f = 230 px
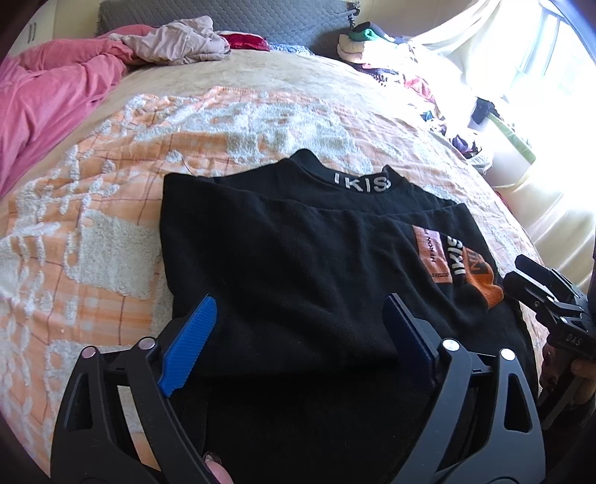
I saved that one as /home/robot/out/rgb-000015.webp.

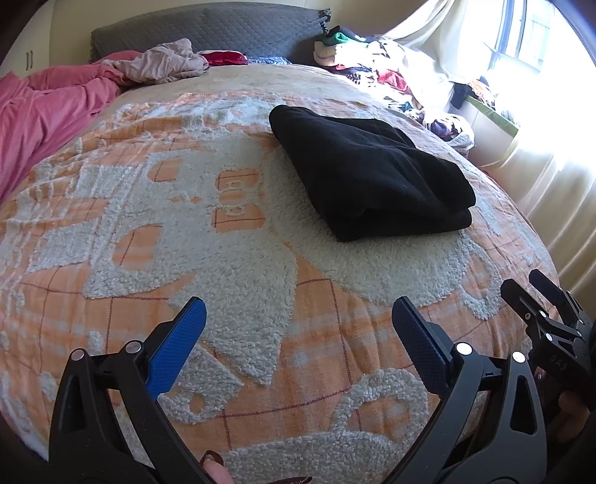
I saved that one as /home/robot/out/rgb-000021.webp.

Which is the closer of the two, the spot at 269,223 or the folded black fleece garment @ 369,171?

The folded black fleece garment @ 369,171

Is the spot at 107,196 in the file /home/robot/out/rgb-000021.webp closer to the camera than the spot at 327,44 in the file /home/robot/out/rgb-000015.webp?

Yes

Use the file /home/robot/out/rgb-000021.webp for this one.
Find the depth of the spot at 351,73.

1.290 m

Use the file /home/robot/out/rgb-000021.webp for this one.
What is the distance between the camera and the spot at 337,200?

0.168 m

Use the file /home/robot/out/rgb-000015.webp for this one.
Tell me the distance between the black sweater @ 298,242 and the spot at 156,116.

0.318 m

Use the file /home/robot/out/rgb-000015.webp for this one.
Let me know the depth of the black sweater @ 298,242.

0.168 m

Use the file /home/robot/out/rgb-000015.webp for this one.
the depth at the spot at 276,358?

0.109 m

